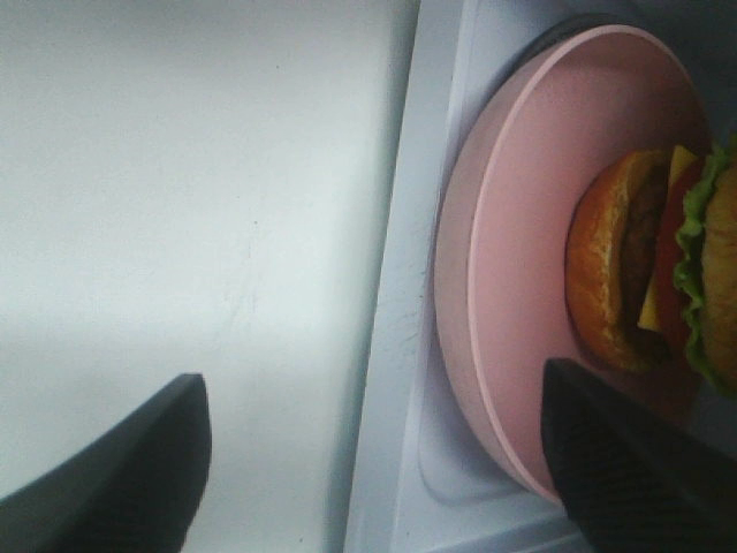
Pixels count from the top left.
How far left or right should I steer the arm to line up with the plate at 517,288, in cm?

6.9 cm right, more or less.

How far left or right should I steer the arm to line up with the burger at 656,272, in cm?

12.0 cm right, more or less.

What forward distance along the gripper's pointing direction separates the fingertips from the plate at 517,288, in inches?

5.2 in forward.

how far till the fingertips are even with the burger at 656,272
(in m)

0.115 m.

